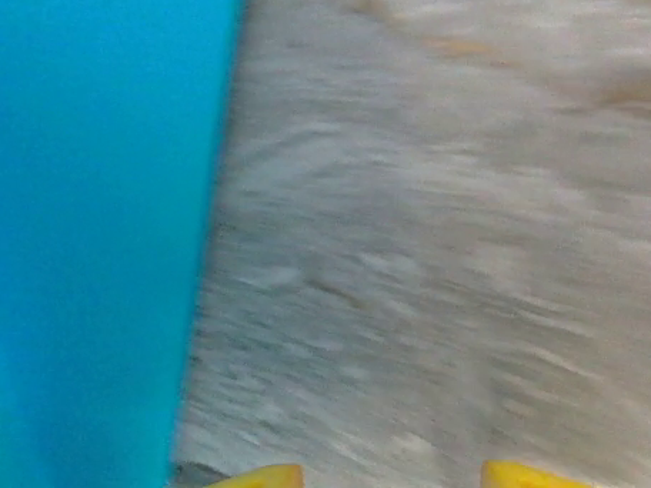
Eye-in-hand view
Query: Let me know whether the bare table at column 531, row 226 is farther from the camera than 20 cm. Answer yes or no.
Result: no
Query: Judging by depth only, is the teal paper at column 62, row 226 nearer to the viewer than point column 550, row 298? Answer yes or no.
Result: no
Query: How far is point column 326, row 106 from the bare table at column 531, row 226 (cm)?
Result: 4.1
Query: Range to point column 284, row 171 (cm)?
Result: 10.6
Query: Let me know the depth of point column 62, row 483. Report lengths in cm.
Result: 12.6
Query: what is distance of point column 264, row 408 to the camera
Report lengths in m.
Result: 0.119
